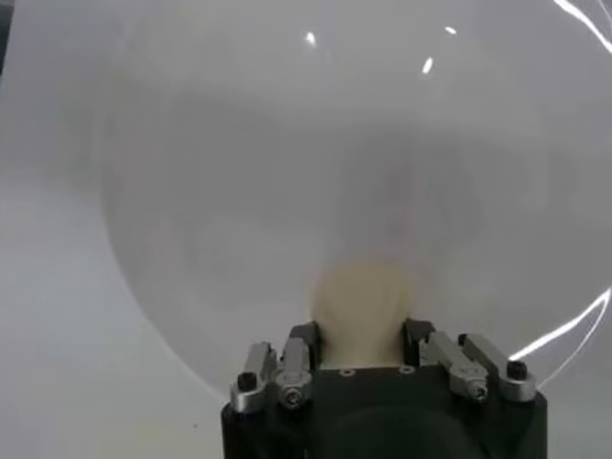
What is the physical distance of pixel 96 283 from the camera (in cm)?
24.6

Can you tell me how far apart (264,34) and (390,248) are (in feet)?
0.48

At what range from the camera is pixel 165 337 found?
24.4cm

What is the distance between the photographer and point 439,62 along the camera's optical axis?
0.807ft

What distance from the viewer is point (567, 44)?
24.1 cm

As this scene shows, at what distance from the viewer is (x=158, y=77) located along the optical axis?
0.24m

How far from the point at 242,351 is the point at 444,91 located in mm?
198

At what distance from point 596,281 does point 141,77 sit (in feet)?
0.98

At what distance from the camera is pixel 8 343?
0.804 feet

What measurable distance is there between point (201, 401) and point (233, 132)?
158mm

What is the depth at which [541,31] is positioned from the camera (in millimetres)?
243

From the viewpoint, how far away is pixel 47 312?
246 mm

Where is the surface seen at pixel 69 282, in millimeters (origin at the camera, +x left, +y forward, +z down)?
(135, 246, 31)

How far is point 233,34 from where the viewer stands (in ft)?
0.79

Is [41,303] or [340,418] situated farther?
[41,303]

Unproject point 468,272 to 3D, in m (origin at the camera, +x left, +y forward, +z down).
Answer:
(-0.100, 0.244, 0.026)

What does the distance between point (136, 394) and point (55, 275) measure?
3.27 inches

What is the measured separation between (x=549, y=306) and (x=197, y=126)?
0.24 meters

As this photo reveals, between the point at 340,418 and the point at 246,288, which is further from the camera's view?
the point at 246,288

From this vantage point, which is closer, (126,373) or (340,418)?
(340,418)

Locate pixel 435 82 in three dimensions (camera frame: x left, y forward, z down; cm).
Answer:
(-8.0, 24.6, -9.0)
